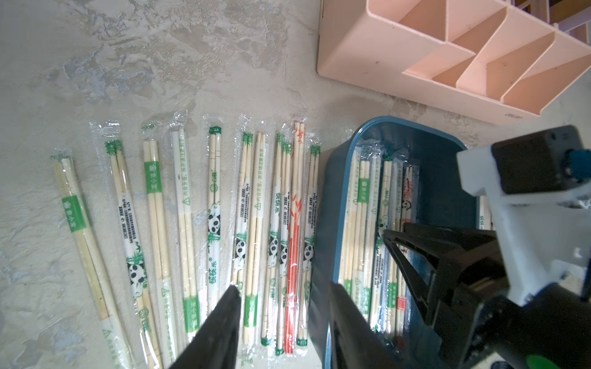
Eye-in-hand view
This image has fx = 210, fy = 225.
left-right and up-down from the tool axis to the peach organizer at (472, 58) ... 7.9 inches to the right, then 3.8 inches up.
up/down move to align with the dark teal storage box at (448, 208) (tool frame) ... 1.8 inches down.
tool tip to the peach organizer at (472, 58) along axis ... 7.6 inches.
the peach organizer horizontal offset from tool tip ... 7.9 inches to the right.
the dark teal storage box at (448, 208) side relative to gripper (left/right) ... Right.
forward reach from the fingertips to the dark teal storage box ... 5.2 inches.
